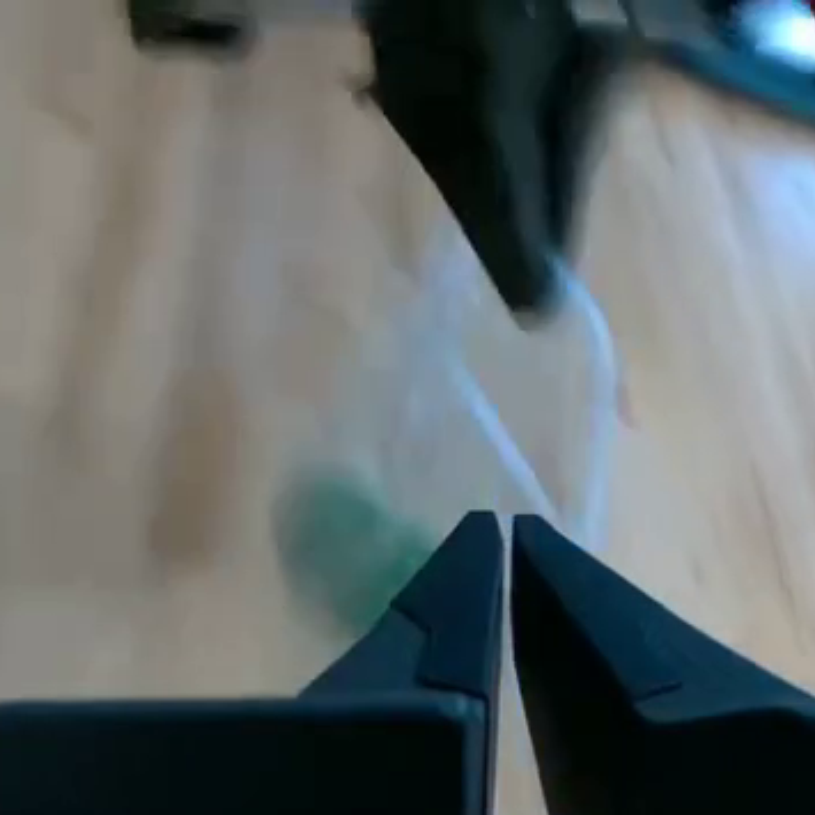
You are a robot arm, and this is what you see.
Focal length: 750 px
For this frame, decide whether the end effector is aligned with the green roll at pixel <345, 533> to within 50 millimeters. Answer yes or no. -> no
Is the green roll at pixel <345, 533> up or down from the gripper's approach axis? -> down
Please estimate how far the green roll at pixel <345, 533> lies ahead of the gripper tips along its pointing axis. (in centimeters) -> 20.2 centimeters
